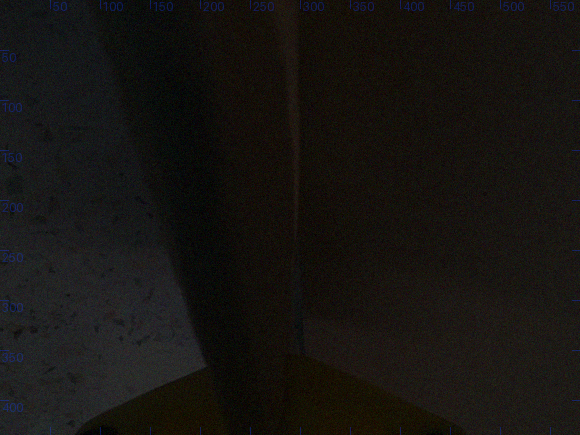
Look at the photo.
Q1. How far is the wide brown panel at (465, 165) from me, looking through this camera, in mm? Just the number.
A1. 111

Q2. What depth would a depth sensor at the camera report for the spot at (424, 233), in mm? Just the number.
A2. 116

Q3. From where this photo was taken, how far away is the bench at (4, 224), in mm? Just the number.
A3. 107

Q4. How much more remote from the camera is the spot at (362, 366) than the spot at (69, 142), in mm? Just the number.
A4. 24

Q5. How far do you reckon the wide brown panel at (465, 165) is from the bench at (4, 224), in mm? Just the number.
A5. 111

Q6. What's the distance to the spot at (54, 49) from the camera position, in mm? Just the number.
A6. 97

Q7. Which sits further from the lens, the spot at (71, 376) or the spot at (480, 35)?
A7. spot at (71, 376)

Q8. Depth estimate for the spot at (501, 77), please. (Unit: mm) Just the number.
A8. 104

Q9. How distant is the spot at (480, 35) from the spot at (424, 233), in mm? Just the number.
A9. 47

